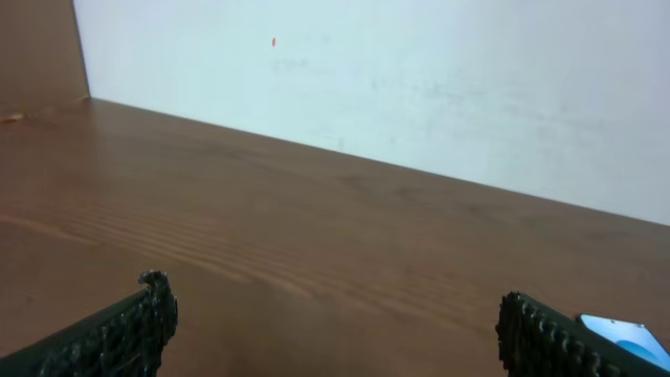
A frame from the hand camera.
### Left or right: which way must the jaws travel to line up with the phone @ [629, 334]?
Right.

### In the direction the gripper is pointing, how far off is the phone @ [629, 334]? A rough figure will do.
Roughly 18 centimetres.

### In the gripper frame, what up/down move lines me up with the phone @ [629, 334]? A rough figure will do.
22 centimetres down.

